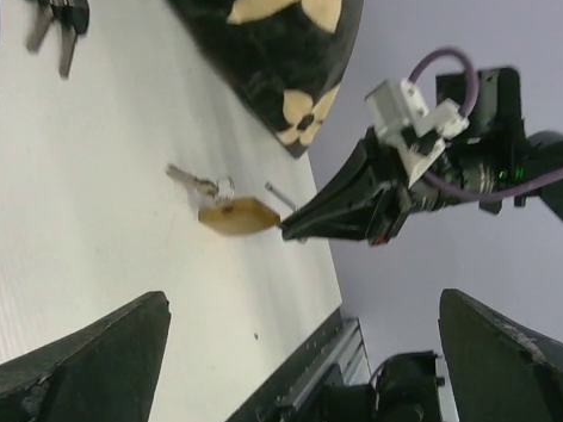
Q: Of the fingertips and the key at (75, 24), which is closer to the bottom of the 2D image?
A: the fingertips
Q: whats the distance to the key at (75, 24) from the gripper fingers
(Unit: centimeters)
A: 25.3 cm
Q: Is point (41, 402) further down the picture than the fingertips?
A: yes
